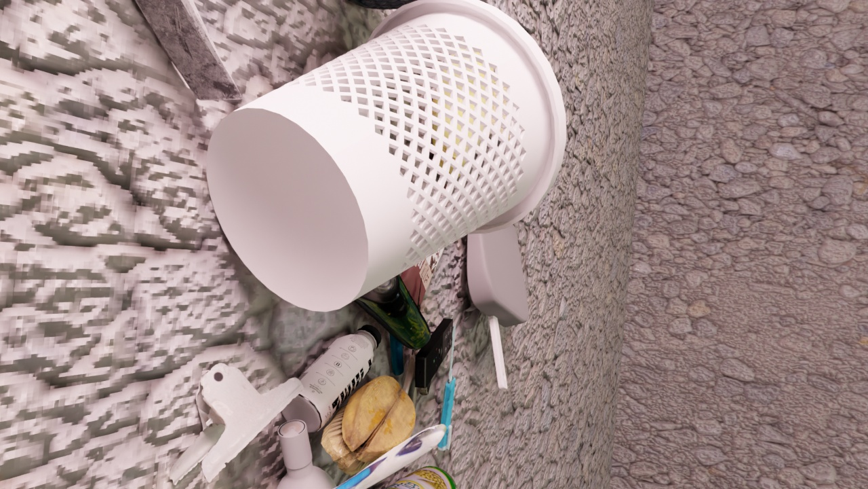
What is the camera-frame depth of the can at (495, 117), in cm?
76.2
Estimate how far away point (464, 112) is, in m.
0.671
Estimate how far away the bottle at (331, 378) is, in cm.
52.9
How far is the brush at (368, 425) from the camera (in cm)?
54.3
